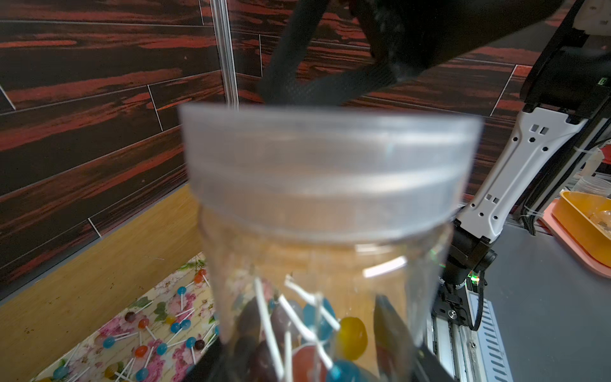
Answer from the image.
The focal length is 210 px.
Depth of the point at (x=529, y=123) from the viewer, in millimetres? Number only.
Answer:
284
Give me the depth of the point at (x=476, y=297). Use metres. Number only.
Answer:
0.430
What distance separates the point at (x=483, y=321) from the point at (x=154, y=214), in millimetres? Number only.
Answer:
766
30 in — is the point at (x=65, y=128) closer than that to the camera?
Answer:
Yes
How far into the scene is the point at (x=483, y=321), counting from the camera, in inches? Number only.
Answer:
15.8
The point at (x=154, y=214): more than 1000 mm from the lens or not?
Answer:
No
